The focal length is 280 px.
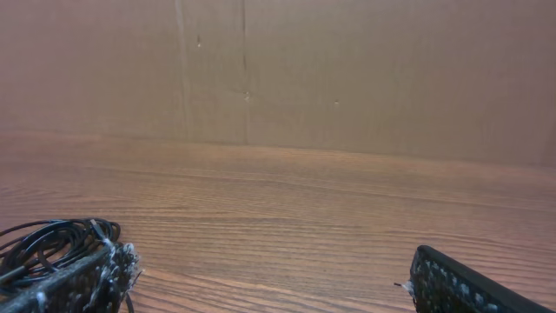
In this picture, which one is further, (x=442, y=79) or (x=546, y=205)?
(x=442, y=79)

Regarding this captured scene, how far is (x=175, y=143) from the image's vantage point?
0.668m

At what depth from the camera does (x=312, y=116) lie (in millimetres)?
613

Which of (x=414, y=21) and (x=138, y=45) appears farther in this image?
(x=138, y=45)

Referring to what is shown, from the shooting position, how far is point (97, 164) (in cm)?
56.8

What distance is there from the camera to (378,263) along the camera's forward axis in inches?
13.29

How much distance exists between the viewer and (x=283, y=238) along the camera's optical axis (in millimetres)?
376

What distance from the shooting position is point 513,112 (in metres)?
0.545

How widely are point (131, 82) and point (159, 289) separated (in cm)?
51.3

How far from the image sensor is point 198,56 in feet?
1.972

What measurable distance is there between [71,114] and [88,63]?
152 millimetres

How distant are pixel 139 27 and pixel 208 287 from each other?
1.815 ft

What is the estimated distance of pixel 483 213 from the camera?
0.425 metres

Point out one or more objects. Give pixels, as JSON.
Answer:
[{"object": "cables", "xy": [48, 243]}]

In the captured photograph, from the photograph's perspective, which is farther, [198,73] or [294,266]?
[198,73]

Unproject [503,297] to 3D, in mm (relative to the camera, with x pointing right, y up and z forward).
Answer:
(50, -31, 61)

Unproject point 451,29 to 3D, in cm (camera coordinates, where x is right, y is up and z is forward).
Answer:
(31.7, 22.8, 50.4)

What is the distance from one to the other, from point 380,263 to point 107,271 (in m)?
0.325
